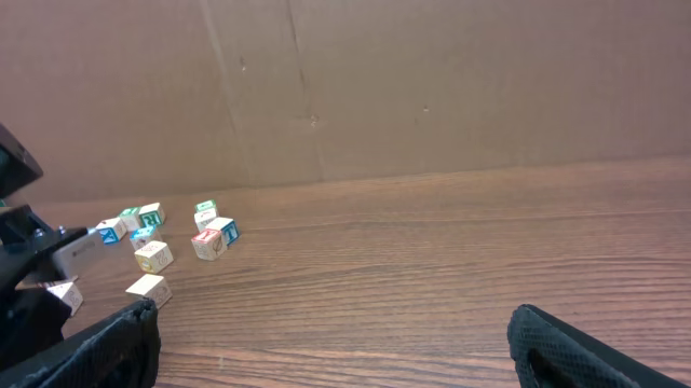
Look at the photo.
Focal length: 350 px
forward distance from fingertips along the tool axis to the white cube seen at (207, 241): 32 centimetres
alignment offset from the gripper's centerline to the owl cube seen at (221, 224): Left 17 centimetres / down 18 centimetres
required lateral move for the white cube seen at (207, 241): Left
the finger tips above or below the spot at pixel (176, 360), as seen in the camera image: Above
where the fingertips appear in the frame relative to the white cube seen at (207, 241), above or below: Below
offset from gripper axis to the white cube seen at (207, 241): Left 18 centimetres / down 18 centimetres
